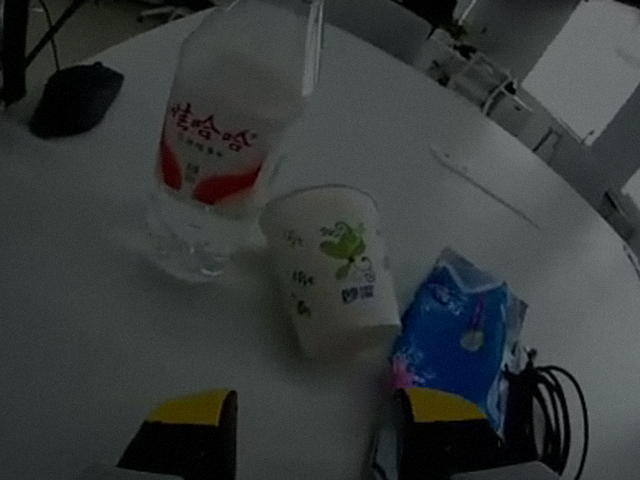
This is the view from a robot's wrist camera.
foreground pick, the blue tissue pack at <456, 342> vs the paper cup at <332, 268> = paper cup
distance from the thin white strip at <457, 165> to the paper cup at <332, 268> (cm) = 41.3
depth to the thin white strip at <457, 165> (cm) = 50.0
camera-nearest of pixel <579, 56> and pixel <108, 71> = pixel <108, 71>
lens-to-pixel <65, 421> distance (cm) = 10.5
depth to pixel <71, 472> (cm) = 9.2
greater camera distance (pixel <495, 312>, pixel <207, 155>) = pixel <495, 312>
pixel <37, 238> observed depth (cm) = 14.9
